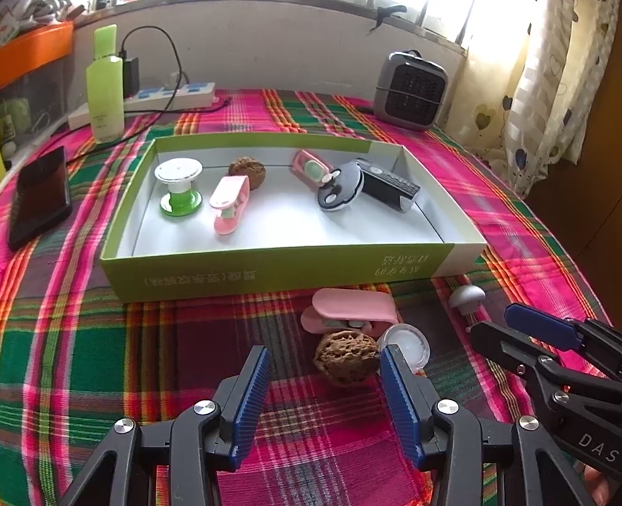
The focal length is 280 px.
Seen from the camera, the surface at x=513, y=360 lies at a depth of 10.4 centimetres.
Seen from the camera, the surface at x=545, y=325 lies at a depth of 12.9 centimetres.
Between the surface at x=254, y=319 and the surface at x=485, y=314, the more distant from the lens is the surface at x=485, y=314.
Of the surface at x=441, y=234 and the surface at x=553, y=405, the lower depth value goes to the surface at x=553, y=405.
The depth of the surface at x=555, y=342 is 12.2 centimetres.
The Euclidean distance from the surface at x=545, y=325 to the surface at x=513, y=360 measures 5.7 centimetres.
